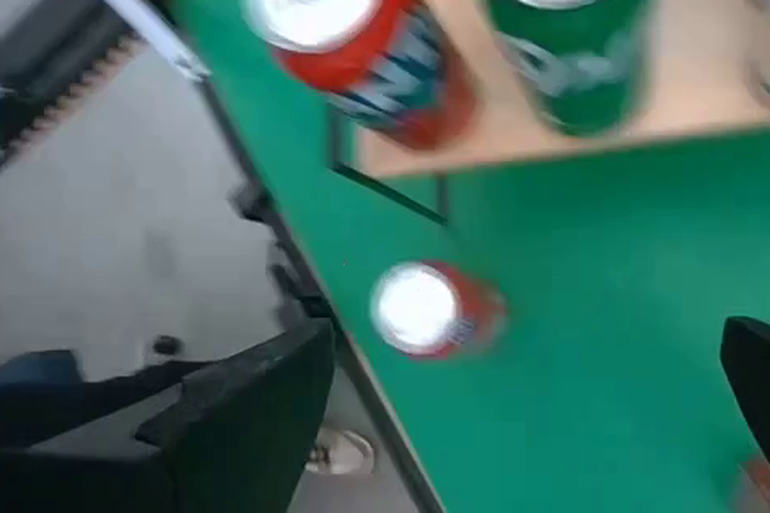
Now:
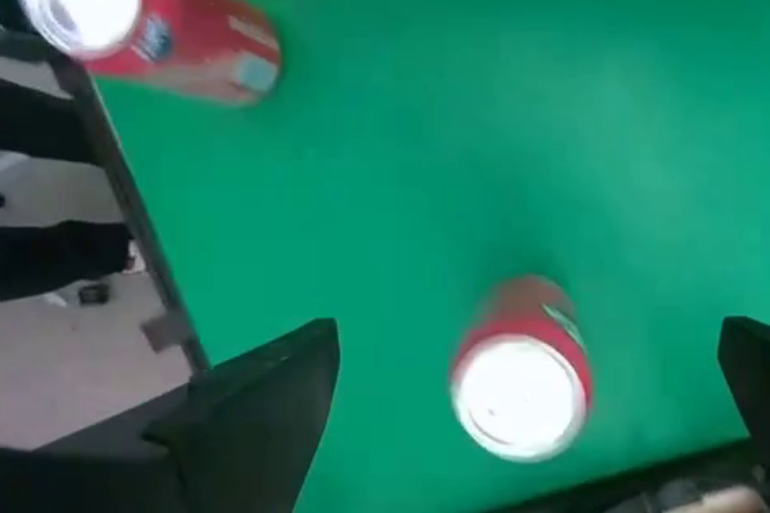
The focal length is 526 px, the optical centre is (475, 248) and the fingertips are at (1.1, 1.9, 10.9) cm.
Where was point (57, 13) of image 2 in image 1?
[393, 326]
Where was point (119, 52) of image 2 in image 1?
[445, 346]
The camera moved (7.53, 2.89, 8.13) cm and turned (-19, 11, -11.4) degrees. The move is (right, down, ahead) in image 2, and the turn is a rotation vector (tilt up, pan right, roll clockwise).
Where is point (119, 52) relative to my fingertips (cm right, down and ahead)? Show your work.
Same point in image 1: (445, 346)
Lens distortion: small
Without the rotation = (445, 346) rotated by (19, -11, 11.4) degrees = (340, 152)
Disparity in x = 340 − 119 = 221 px
Pixels from centre = 340 − 475 = -135 px
Depth = (focal length × move right − pixels from centre × move ahead) / disparity = (526 × 7.53 − (-135) × 8.13) / 221 = (3960.78 − (-1097.55)) / 221 = 5058.33 / 221 = 22.9 cm
Right of the camera ≈ -15.7 cm
Down from the camera ≈ -8.6 cm
Offset = (right, down, depth) − fingertips = (-15.7, -8.6, 22.9) − (1.1, 1.9, 10.9) = (-16.8, -10.5, 12.0) cm
Is that point where the fingertips would close? no
